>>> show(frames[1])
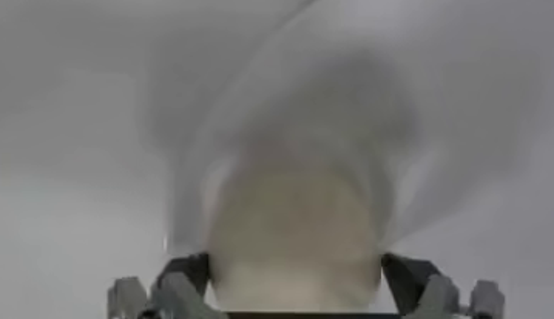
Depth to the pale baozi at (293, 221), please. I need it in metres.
About 0.240 metres.
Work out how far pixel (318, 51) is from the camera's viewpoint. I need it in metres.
About 0.230 metres.
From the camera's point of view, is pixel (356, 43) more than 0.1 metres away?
Yep.
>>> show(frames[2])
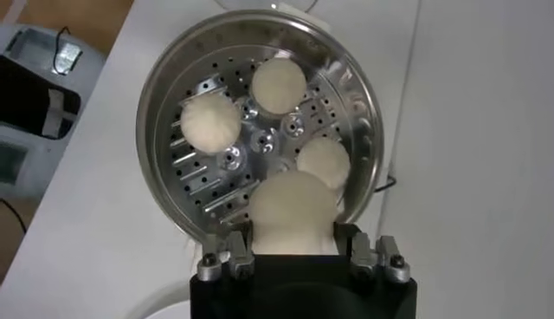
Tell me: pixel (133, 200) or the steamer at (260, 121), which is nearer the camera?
The steamer at (260, 121).
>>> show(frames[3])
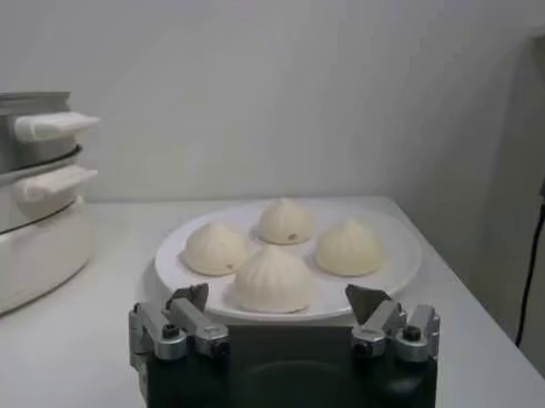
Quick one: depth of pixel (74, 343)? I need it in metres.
About 0.353 metres.
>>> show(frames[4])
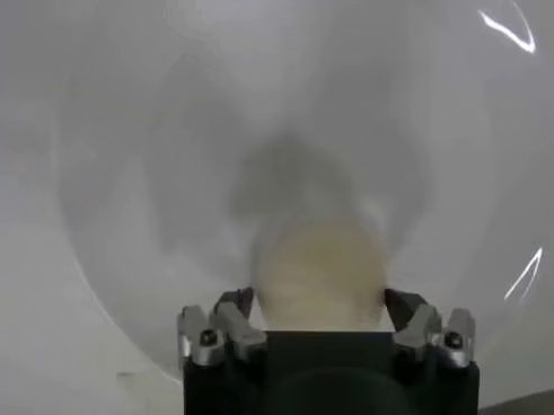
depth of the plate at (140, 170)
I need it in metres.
About 0.224 metres.
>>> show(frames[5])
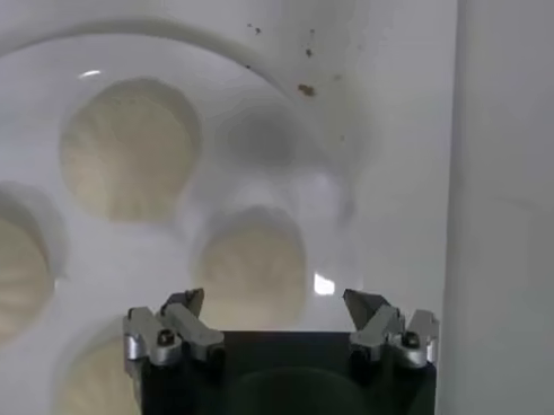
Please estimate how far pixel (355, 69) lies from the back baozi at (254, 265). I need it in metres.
About 0.177 metres.
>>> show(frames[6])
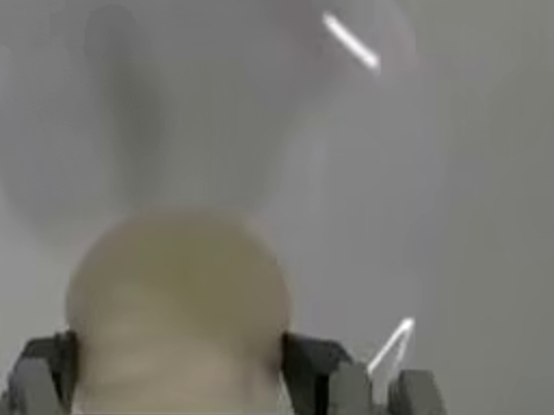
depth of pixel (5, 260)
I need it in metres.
About 0.293 metres.
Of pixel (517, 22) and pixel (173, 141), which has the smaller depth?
Pixel (173, 141).
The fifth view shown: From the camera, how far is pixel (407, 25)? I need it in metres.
About 0.323 metres.
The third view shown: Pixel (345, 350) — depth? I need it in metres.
About 0.154 metres.
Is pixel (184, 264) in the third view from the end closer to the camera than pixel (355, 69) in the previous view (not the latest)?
Yep.
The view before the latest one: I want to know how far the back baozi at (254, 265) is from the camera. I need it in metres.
About 0.277 metres.
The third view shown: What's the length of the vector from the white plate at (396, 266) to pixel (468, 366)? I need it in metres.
About 0.127 metres.
